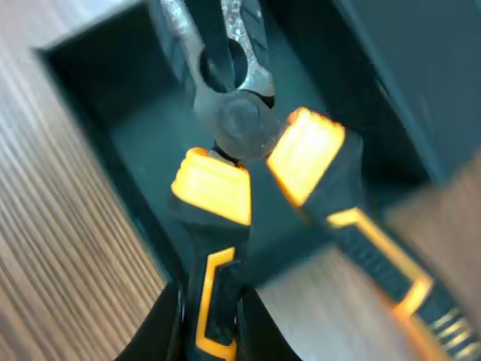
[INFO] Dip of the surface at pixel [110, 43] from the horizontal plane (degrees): 90 deg
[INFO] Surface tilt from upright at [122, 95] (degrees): 88 deg
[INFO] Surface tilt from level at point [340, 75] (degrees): 87 deg
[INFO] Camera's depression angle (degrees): 82 deg
